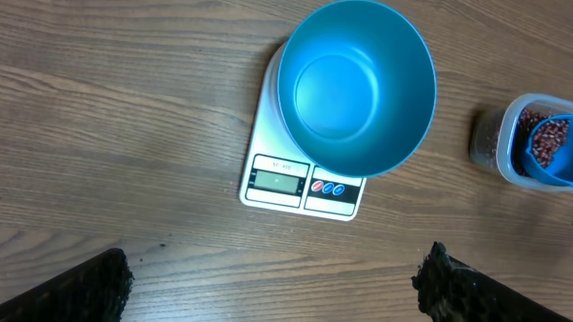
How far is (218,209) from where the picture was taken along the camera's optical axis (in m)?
0.363

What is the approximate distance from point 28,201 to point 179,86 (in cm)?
19.3

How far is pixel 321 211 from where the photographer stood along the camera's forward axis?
38.3 cm

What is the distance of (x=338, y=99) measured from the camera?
36.1 centimetres

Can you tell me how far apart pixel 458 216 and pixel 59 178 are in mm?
516

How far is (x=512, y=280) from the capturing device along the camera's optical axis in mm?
502

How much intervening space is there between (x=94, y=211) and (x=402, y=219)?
384mm

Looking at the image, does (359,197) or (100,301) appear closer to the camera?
(100,301)

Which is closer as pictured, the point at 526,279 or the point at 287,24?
the point at 287,24

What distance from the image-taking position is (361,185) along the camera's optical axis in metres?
0.390

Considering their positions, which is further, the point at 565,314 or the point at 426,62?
the point at 565,314

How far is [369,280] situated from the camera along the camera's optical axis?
42.7cm

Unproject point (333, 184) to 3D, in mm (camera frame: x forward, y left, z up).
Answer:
(381, -58, -29)

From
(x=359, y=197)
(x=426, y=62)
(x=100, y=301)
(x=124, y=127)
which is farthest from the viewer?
(x=359, y=197)

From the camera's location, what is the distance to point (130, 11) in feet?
1.057

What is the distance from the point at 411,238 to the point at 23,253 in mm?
466

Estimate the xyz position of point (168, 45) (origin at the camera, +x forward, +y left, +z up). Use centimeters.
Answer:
(33.5, 12.9, 12.7)

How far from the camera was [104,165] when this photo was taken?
1.069 ft

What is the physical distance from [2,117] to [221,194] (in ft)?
0.751

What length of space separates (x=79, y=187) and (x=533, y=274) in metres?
0.674

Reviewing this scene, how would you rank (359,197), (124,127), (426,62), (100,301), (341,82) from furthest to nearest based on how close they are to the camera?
(359,197), (341,82), (124,127), (426,62), (100,301)

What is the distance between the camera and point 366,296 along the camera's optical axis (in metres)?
0.428

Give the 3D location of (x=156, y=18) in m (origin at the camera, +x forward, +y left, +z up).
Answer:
(0.330, 0.141, 0.154)
